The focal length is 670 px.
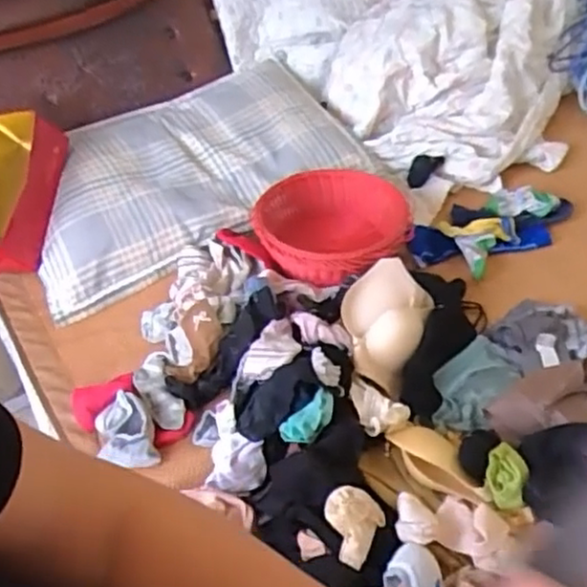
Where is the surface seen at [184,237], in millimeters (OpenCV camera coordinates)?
(-203, -104, 1255)

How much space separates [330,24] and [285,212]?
19.33 inches

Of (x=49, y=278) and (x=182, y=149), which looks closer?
(x=49, y=278)

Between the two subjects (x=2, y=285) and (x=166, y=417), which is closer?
(x=166, y=417)

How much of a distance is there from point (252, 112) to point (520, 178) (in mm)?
555

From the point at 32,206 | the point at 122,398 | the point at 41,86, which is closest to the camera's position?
the point at 122,398

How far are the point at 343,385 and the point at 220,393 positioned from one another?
19.4 cm

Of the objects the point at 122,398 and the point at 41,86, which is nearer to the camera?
the point at 122,398

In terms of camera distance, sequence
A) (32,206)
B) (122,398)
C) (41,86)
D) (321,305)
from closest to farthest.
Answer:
1. (122,398)
2. (321,305)
3. (32,206)
4. (41,86)

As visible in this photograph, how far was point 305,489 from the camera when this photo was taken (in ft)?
2.87

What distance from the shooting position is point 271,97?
1413 mm

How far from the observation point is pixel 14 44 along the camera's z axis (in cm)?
137.6

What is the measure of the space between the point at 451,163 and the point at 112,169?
0.66 m

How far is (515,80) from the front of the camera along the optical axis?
1346 millimetres

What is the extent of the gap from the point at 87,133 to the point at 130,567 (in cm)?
112.8

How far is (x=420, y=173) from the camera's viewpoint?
4.482 ft

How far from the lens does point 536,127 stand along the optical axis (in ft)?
4.54

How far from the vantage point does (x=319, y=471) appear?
879mm

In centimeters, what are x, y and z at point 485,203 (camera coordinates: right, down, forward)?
(36.5, -17.2, 128.5)

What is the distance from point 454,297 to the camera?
1.15m

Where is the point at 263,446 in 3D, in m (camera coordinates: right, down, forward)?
(-0.042, 0.216, 0.946)

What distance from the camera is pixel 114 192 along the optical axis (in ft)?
4.11

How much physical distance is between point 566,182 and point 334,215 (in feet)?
1.54
